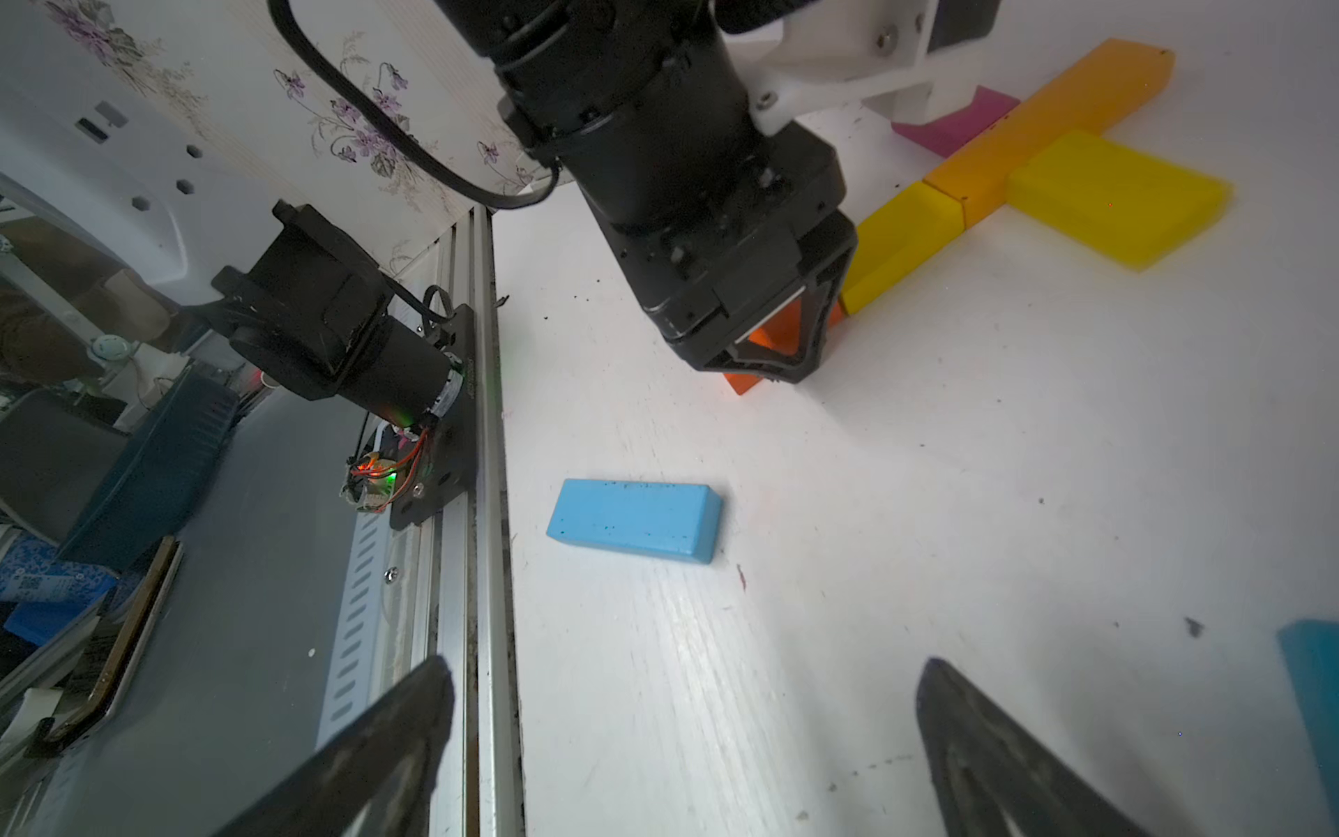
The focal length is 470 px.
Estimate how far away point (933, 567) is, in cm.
15.5
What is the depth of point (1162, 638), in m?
0.121
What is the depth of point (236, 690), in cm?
33.1
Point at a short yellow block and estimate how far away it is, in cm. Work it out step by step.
Position in the image: (1118, 199)
Endpoints: (1096, 250), (1132, 150)
Span in pixels = sqrt((1132 - 1096)^2 + (250 - 150)^2) = 106 px
True span: about 3.8 cm
Distance from the camera = focal length * true span / span in pixels = 470 * 3.8 / 106 = 16.8 cm
